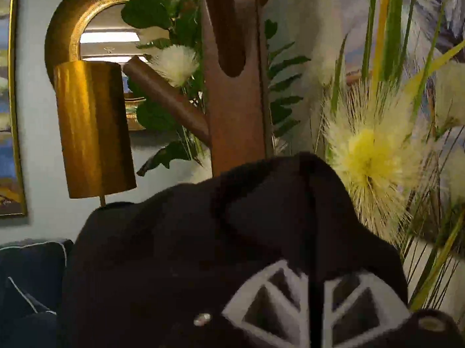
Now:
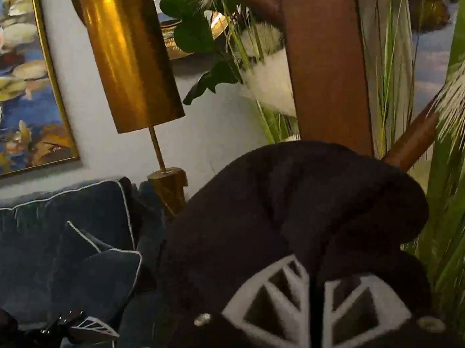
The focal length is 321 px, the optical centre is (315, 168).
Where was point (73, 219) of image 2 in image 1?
[15, 276]
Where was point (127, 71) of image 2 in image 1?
[87, 140]
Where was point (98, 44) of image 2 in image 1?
[64, 111]
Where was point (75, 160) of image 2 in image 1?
[23, 217]
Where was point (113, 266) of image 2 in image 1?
[47, 329]
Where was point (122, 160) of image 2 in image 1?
[67, 224]
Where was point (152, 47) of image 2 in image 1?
[114, 122]
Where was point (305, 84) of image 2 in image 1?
hidden
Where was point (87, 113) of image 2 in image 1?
[42, 171]
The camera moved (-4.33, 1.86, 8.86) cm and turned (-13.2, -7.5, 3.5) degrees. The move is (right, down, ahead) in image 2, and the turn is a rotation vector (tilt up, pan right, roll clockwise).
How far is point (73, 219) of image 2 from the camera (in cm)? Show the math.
Same point in image 1: (15, 276)
Lens distortion: too large to triangulate
Depth: about 110.5 cm
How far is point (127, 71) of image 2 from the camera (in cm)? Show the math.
Same point in image 1: (87, 140)
Lens distortion: too large to triangulate
Depth: about 87.6 cm
